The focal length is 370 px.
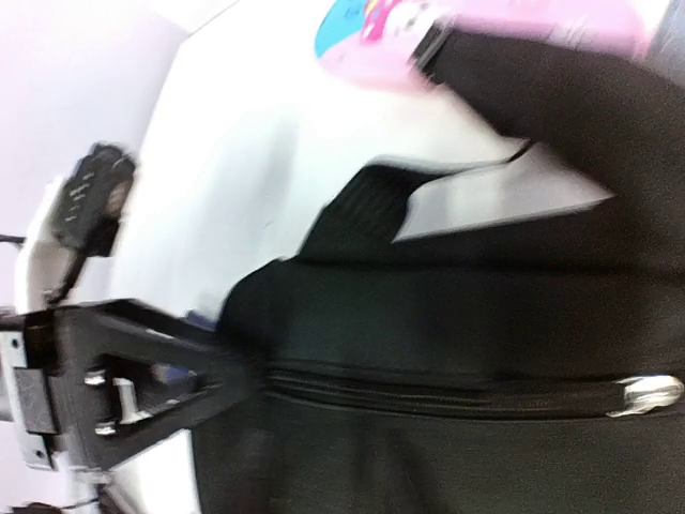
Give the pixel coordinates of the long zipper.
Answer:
[450, 390]

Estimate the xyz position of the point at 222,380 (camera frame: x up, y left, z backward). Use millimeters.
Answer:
(-50, 46, -140)

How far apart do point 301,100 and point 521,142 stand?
0.191m

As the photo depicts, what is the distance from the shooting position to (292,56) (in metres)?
0.323

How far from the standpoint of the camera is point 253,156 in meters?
0.318

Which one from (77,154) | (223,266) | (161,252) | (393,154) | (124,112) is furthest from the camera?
(124,112)

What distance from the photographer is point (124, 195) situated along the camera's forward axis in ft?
0.564

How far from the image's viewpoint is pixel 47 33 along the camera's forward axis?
378mm

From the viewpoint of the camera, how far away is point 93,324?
11.4cm

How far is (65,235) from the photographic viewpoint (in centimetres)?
13.9

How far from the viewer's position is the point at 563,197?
0.521 feet

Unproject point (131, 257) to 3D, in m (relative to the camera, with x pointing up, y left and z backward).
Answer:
(0.000, 0.273, -0.445)

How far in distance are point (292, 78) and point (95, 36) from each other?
1.417 feet

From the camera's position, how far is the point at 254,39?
38.5cm

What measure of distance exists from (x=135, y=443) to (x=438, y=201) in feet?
0.627

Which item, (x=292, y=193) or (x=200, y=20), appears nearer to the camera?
(x=292, y=193)

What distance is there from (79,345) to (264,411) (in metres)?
0.090

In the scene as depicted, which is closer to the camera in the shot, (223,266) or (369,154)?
(369,154)
